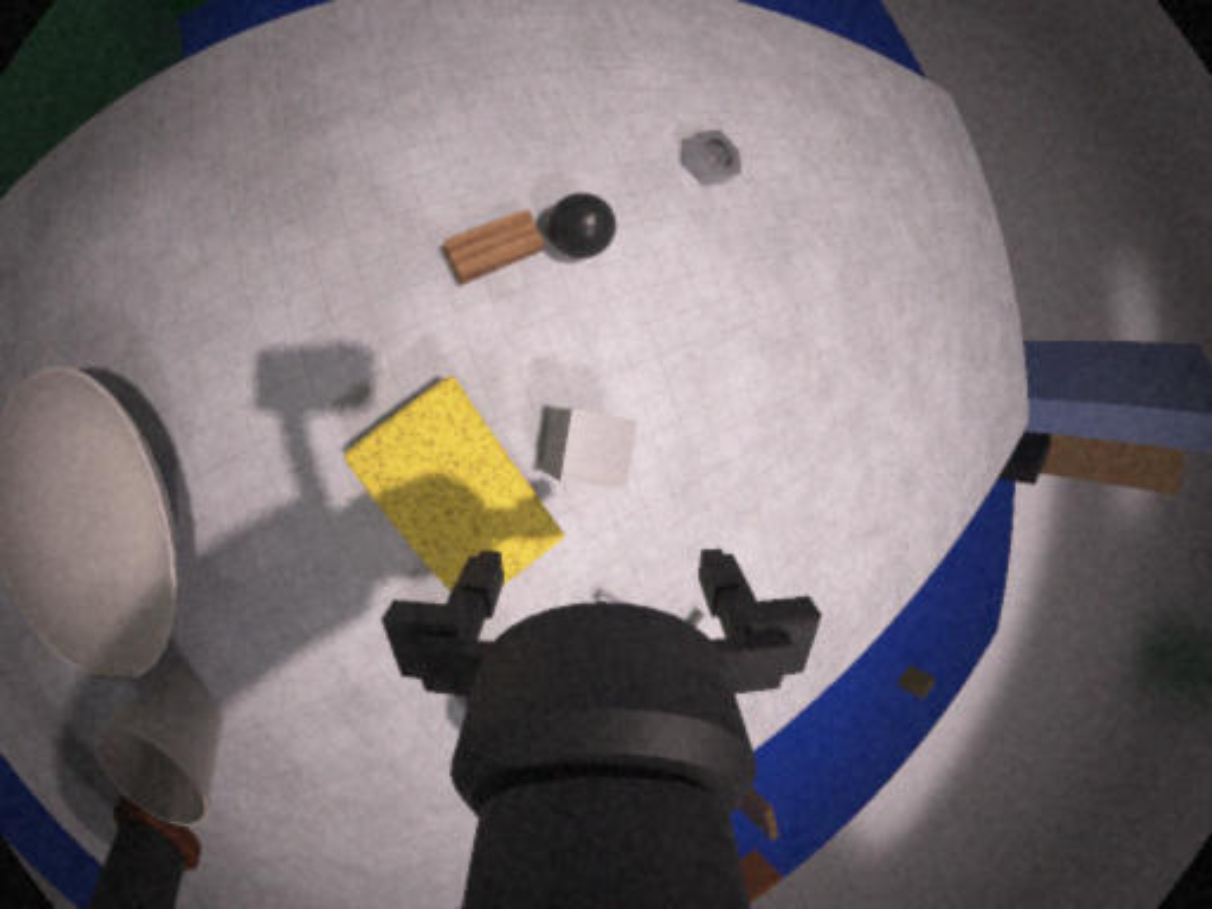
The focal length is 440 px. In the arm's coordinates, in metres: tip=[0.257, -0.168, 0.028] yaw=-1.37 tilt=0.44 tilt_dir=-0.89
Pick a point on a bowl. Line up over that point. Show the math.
Bowl: at (124, 526)
Going straight down, the gripper lands at: (531, 506)
Gap right in the picture ≈ -0.258 m
Gap up in the picture ≈ -0.007 m
Picture right, in the arm's axes = (cos(yaw), sin(yaw)) = (cos(-1.37), sin(-1.37)) = (0.199, -0.980)
Picture up, in the arm's axes = (-sin(yaw), cos(yaw)) = (0.980, 0.199)
Move = gap right · picture right + gap up · picture up = -0.258 · (0.199, -0.980) + (-0.007) · (0.980, 0.199) = (-0.058, 0.251) m
New position = tip + move = (0.257, -0.168) + (-0.058, 0.251) = (0.199, 0.083) m
Length of the move = √((-0.058)² + 0.251²) = 0.258 m
Lined up to begin with (within 0.02 m)? 0.258 ≥ 0.02, so no
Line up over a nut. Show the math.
Nut: at (718, 150)
Going straight down, the gripper lands at: (531, 506)
Gap right in the picture ≈ 0.144 m
Gap up in the picture ≈ 0.248 m
Picture right, in the arm's axes = (cos(yaw), sin(yaw)) = (cos(-1.37), sin(-1.37)) = (0.199, -0.980)
Picture up, in the arm's axes = (-sin(yaw), cos(yaw)) = (0.980, 0.199)
Move = gap right · picture right + gap up · picture up = 0.144 · (0.199, -0.980) + 0.248 · (0.980, 0.199) = (0.272, -0.092) m
New position = tip + move = (0.257, -0.168) + (0.272, -0.092) = (0.529, -0.260) m
Length of the move = √(0.272² + (-0.092)²) = 0.287 m
Lined up to begin with (within 0.02 m)? 0.287 ≥ 0.02, so no
